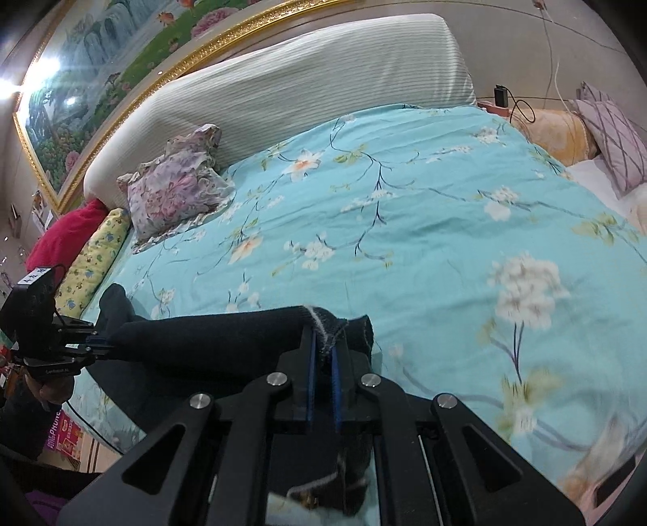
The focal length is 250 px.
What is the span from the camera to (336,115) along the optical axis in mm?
530

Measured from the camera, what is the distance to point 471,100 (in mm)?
450

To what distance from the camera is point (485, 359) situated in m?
0.134

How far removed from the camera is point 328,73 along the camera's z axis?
1.563ft

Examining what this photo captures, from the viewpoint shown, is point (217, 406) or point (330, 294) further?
point (330, 294)

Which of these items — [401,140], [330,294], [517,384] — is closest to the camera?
[517,384]

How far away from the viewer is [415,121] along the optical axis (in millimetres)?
439

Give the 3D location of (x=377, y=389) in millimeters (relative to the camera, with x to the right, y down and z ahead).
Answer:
(18, 40, 73)

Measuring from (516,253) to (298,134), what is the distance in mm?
557

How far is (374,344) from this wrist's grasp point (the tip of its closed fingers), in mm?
68

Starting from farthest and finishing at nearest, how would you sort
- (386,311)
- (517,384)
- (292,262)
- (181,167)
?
(181,167), (292,262), (386,311), (517,384)

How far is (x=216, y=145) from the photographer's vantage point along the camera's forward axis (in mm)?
582

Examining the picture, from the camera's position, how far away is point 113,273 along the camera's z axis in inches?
24.39

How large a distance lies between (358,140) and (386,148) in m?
0.073

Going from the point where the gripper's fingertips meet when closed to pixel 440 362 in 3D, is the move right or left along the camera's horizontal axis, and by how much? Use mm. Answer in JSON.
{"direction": "right", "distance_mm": 81}

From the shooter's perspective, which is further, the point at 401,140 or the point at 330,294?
the point at 401,140

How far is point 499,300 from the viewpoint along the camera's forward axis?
0.151 m

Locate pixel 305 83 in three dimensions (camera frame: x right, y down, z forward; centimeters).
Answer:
(-4.0, -45.4, 49.3)

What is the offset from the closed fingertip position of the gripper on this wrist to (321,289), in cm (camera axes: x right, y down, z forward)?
(-0.1, -1.4, 12.0)

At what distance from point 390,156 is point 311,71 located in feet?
1.087

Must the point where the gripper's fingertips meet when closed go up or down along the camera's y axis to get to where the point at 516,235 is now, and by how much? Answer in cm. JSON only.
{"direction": "up", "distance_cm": 6.6}

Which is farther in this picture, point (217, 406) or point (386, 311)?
point (386, 311)

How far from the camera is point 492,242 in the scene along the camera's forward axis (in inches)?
7.60

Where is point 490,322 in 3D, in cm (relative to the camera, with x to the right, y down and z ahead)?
(12.3, 4.1, 14.6)

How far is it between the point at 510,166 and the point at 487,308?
0.852 feet

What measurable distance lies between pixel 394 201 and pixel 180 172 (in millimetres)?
548

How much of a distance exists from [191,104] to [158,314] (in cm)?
54.4
